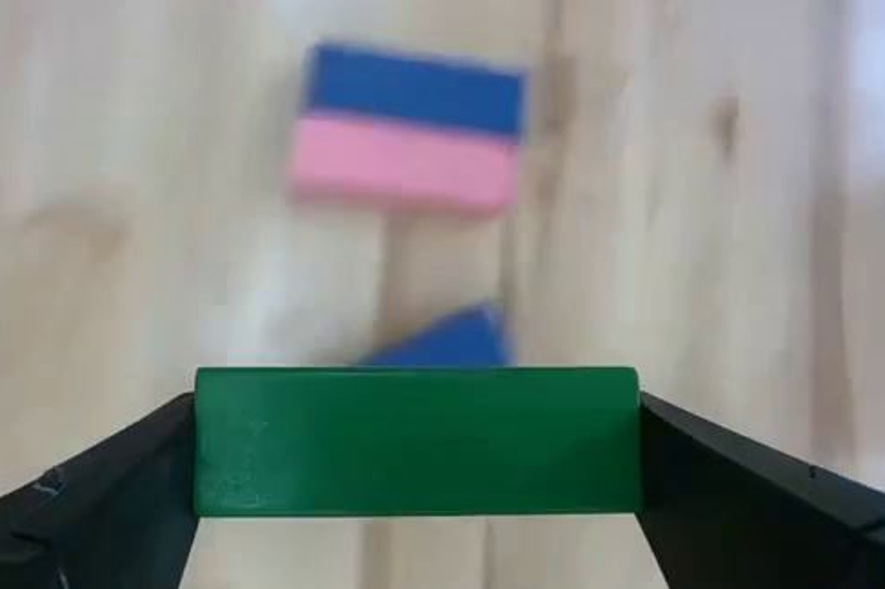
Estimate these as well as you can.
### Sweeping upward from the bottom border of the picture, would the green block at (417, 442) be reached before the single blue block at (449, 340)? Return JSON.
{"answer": "yes"}

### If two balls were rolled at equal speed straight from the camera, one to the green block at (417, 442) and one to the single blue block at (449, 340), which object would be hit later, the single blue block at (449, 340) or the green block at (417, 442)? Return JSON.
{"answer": "the single blue block"}

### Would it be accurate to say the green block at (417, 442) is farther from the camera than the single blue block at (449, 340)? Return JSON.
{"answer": "no"}

